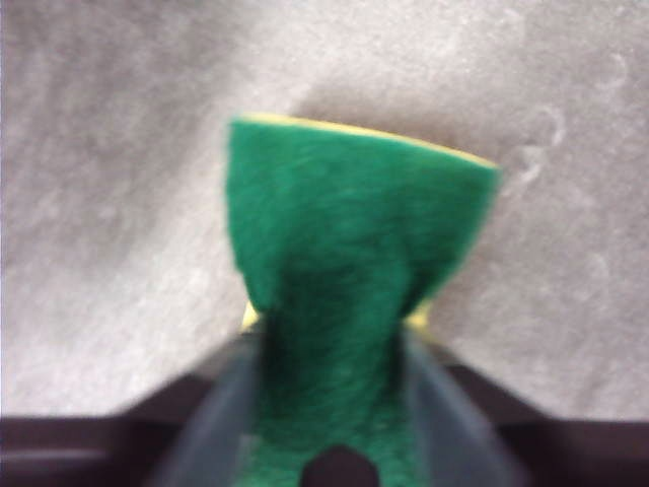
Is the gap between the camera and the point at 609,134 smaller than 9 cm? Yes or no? No.
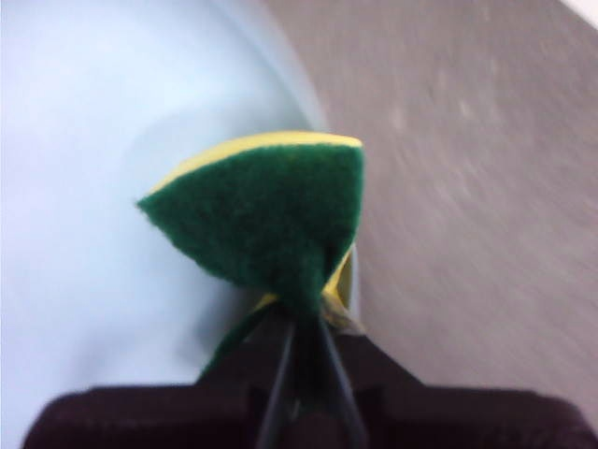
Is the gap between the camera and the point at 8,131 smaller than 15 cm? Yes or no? No.
